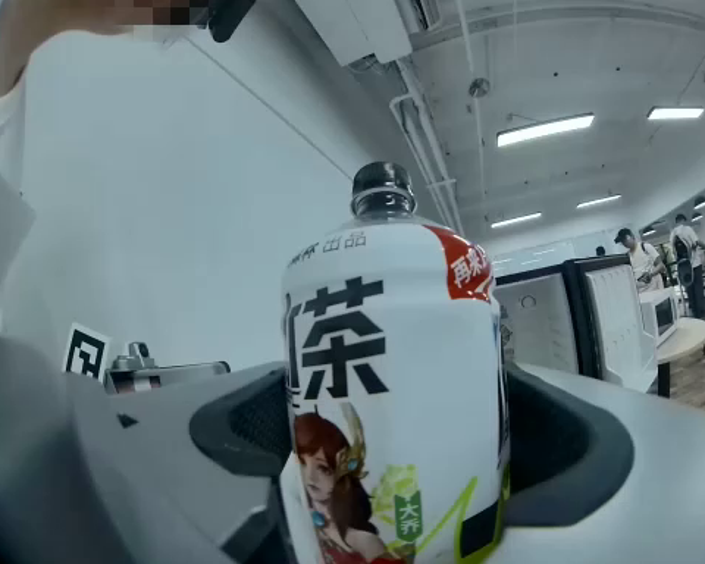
Q1. How far is the spot at (251, 287) from me, looking through this camera? Answer in a sentence.
A1. The spot at (251, 287) has a depth from the camera of 0.74 m.

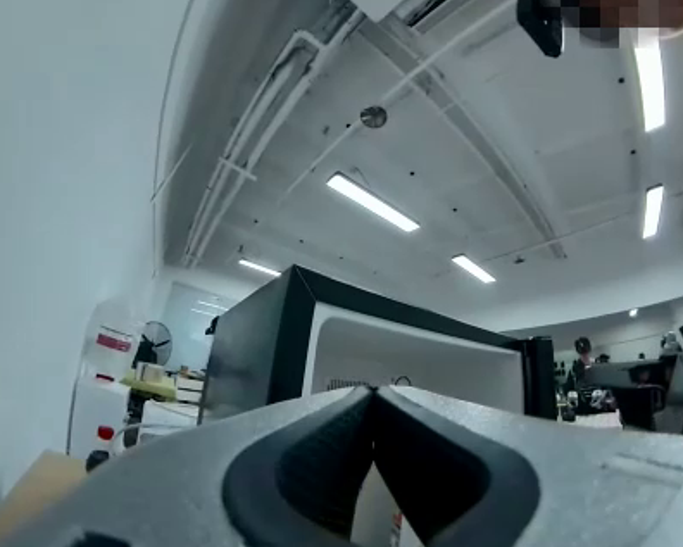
Q2. How far is the spot at (406, 370) from me, looking through this camera? Answer in a sentence.
A2. The spot at (406, 370) has a depth from the camera of 0.49 m.

